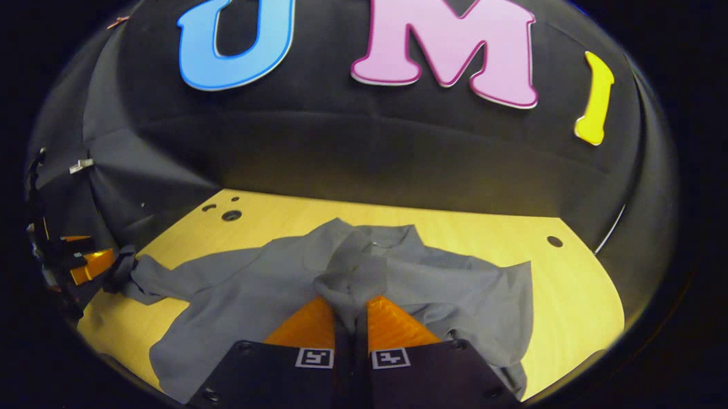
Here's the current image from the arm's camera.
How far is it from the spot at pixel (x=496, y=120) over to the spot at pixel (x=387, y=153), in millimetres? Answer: Around 237 mm.
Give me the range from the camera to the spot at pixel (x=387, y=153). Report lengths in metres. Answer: 0.428 m, roughly.
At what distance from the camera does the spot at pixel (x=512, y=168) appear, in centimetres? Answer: 42.0 cm from the camera.
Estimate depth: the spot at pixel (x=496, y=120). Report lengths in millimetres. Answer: Roughly 346 mm.
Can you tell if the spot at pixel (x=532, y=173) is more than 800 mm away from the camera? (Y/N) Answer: N
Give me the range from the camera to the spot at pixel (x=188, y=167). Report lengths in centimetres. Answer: 45.9 cm from the camera.
